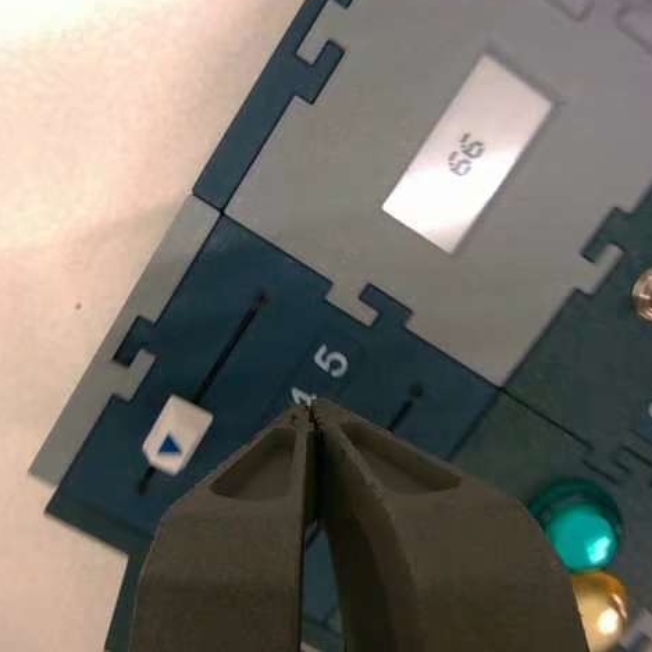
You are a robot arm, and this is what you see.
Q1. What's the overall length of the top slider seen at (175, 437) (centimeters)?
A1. About 2.2 cm

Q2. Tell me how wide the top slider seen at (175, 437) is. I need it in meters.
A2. About 0.014 m

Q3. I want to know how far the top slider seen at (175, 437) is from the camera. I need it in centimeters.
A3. About 16.9 cm

